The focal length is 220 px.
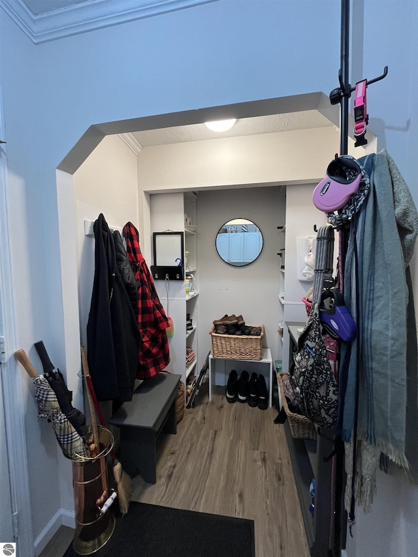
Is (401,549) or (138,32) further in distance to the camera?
(138,32)

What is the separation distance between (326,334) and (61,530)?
173cm

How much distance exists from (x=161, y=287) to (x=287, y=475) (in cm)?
175

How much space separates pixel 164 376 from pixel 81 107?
5.93 feet

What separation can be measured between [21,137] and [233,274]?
197 cm

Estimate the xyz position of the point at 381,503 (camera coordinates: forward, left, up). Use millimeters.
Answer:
(802, -619, -808)

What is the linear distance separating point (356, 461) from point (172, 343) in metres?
1.74

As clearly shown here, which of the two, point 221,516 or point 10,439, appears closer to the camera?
point 10,439

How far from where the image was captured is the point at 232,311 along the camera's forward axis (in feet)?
8.38

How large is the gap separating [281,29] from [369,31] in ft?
0.95

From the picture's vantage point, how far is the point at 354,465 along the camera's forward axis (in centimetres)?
65

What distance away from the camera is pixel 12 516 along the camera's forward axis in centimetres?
99

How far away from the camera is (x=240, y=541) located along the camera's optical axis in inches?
45.7

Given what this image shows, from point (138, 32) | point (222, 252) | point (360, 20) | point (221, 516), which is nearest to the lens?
point (360, 20)

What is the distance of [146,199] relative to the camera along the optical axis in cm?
213

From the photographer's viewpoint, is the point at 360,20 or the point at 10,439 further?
the point at 10,439

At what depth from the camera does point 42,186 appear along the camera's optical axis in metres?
1.09

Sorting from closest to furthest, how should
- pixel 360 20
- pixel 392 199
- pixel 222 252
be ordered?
pixel 392 199
pixel 360 20
pixel 222 252

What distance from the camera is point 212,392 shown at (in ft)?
8.15

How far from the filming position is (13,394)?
979 mm

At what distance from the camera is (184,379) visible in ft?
7.25

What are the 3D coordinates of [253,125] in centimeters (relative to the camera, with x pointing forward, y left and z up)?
(169, -34, 116)

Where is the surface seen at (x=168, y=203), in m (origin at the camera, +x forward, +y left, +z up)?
(2.15, 0.39, 0.72)
